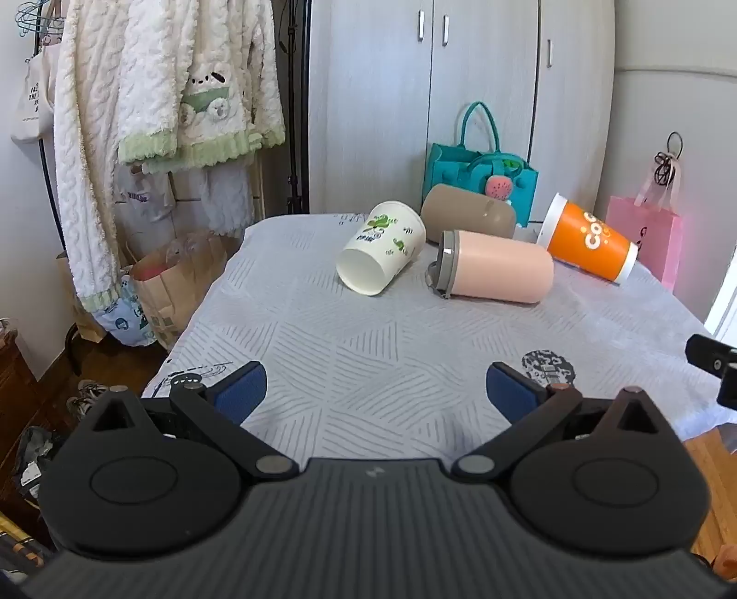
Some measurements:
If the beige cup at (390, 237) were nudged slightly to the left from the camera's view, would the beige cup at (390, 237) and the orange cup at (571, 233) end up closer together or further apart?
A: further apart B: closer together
A

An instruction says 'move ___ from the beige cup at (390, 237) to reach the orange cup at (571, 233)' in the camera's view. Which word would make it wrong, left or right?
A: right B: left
B

